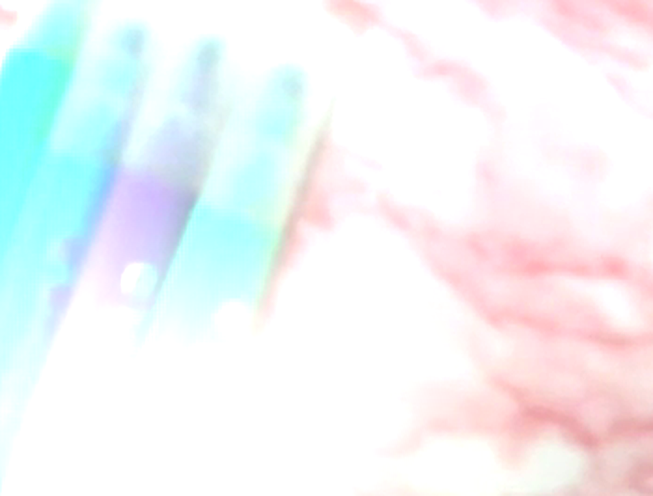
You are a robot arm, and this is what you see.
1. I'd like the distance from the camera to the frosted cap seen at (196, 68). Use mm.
129 mm
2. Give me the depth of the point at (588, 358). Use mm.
124 mm
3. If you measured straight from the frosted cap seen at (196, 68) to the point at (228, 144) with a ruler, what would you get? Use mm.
15 mm
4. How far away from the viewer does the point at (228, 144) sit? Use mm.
127 mm
